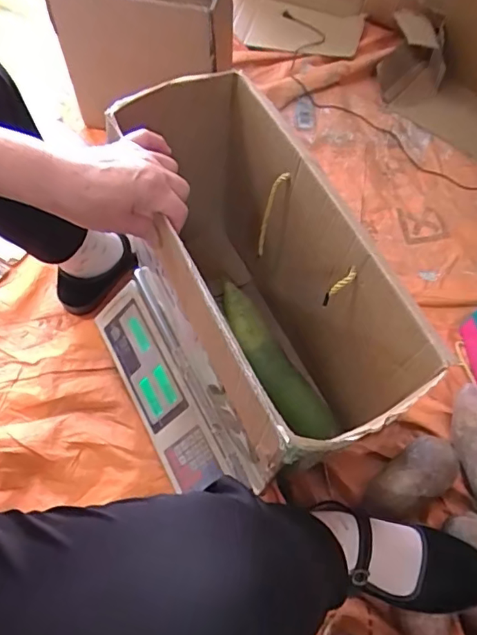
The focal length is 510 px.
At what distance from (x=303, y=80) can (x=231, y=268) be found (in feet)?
2.095

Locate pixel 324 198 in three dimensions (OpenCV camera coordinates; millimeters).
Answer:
(77, -107, 455)

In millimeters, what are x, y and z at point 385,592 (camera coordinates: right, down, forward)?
(163, 307, 564)

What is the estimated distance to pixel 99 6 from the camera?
757mm

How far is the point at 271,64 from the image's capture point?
1.106 meters

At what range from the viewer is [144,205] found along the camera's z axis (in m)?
0.415

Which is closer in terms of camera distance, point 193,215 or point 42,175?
point 42,175

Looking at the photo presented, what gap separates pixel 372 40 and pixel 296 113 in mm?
284

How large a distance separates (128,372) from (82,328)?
10.9cm

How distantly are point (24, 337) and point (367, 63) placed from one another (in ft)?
2.878

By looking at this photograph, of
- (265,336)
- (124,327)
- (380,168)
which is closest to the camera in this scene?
(265,336)

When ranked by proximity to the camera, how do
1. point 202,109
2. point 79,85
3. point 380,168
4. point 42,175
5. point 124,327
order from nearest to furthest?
point 42,175 → point 202,109 → point 124,327 → point 79,85 → point 380,168

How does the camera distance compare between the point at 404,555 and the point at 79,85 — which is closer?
the point at 404,555

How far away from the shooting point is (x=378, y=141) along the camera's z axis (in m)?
1.030

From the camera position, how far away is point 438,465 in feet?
2.119

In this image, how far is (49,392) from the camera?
28.13 inches

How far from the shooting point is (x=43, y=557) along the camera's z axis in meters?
0.268

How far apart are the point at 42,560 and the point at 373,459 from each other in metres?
0.551

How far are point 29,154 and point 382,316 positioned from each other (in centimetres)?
30.8

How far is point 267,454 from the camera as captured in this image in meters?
0.394

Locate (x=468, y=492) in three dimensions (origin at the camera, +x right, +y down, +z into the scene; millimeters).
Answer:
(315, 240, 692)

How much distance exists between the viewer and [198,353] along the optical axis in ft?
2.069

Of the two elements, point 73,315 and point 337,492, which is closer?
point 337,492
